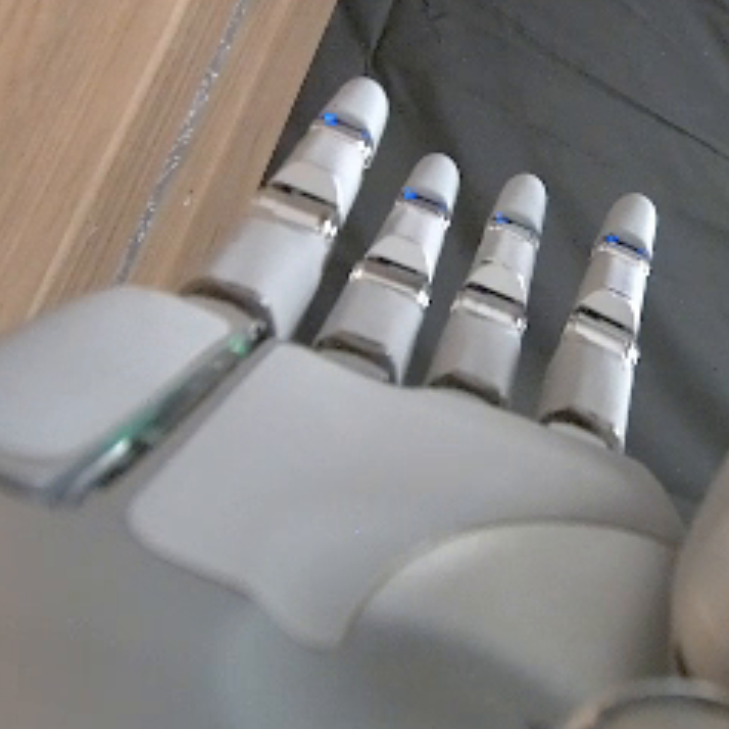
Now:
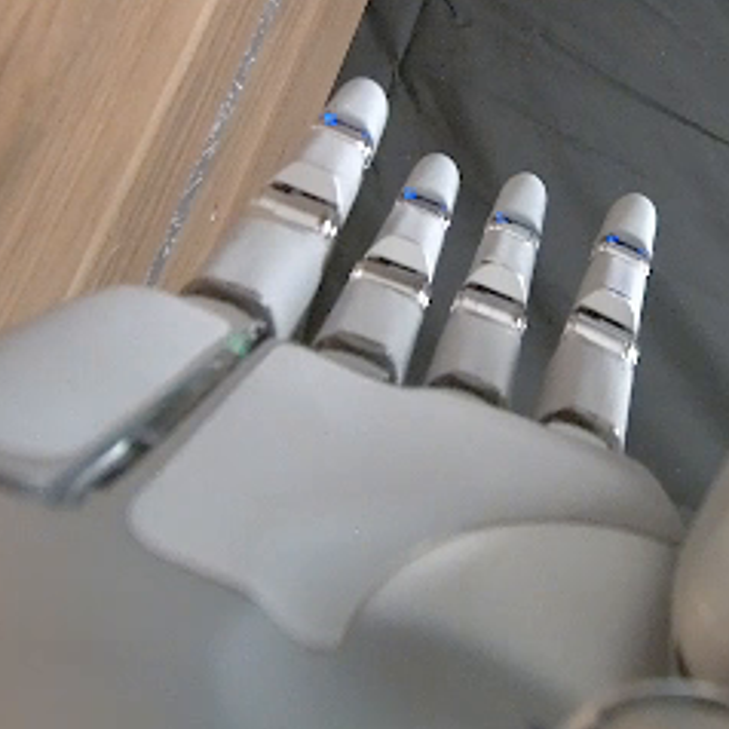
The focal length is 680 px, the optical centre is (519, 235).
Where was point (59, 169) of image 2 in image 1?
[42, 154]
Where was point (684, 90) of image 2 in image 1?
[652, 83]
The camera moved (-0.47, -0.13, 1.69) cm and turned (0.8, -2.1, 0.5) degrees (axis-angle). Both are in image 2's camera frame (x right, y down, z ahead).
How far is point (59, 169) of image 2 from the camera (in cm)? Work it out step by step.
Same point in image 1: (42, 154)
Lens distortion: small
With the camera's turn undone = (42, 154) rotated by (-0.8, 2.1, -0.5) degrees = (78, 169)
Disparity in x = 78 - 59 = 19 px
Pixels from centre = 78 - 519 = -441 px
Depth = (focal length × move right - pixels from centre × move ahead) / disparity = (680 × (-0.47) - (-441) × 1.69) / 19 = (-319.6 - (-745.29)) / 19 = 425.69 / 19 = 22.4 cm
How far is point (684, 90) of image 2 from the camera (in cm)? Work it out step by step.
Same point in image 1: (652, 83)
Lens distortion: small, but non-square pixels can throw off triangulation
Depth ≈ 77.5 cm
